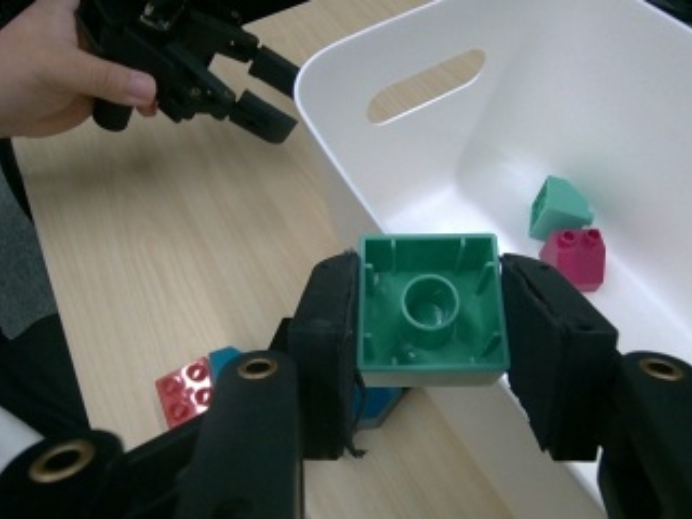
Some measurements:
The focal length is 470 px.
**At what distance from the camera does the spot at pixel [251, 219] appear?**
0.360 m.

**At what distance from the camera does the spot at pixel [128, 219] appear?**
0.372 m.

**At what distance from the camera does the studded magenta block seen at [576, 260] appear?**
0.280 m.

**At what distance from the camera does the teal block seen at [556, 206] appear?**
0.294 m.

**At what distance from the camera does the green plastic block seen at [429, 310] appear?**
0.108 m.

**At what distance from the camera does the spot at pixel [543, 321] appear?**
0.076 m.

